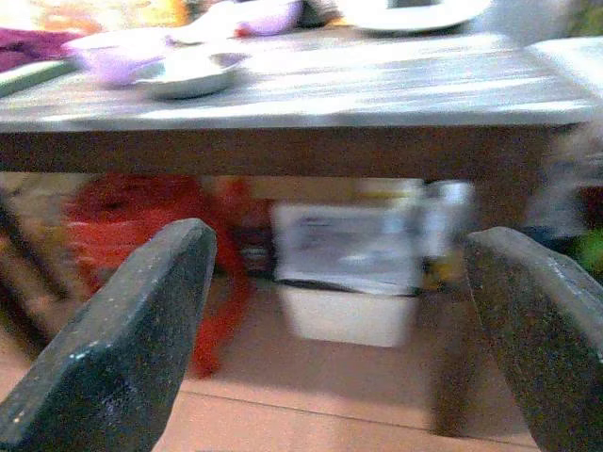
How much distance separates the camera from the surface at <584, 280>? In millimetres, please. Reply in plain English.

Along the camera's viewing axis, the surface at <584, 280> is 69 mm out.

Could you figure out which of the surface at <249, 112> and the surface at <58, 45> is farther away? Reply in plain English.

Measured from the camera, the farther of the surface at <249, 112> and the surface at <58, 45> is the surface at <58, 45>.

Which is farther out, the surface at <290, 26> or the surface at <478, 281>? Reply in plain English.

Comparing the surface at <478, 281> and the surface at <290, 26>, the more distant object is the surface at <290, 26>.

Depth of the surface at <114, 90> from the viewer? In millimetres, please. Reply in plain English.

As far as I can tell, the surface at <114, 90> is 579 mm from the camera.

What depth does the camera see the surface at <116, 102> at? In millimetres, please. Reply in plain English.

The range from the camera to the surface at <116, 102> is 521 mm.

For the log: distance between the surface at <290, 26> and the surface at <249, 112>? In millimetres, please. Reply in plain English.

The actual distance between the surface at <290, 26> and the surface at <249, 112> is close to 566 mm.

